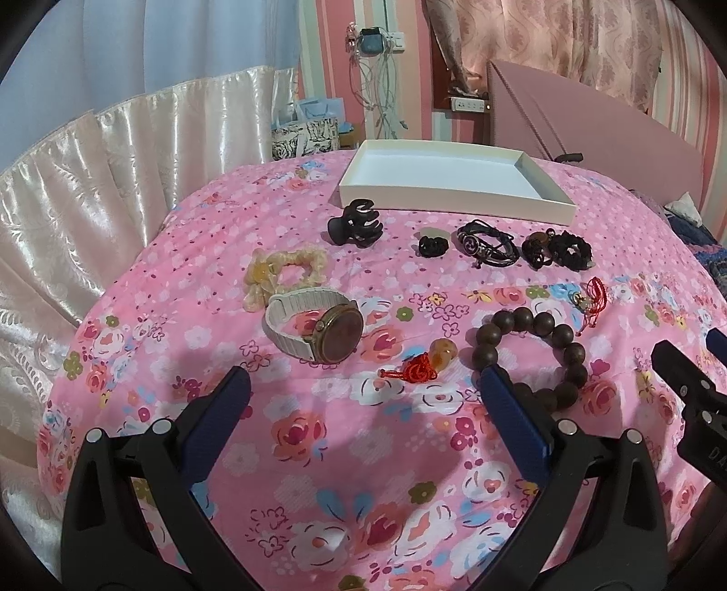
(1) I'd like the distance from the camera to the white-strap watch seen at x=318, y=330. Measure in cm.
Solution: 17.6 cm
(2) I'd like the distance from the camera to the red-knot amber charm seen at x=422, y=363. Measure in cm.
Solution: 17.7 cm
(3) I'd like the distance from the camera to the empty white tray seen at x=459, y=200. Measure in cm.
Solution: 32.1 cm
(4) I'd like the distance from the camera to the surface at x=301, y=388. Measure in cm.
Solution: 18.0 cm
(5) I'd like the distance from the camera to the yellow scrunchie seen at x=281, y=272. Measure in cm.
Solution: 26.9 cm
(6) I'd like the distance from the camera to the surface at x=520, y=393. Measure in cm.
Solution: 8.0 cm
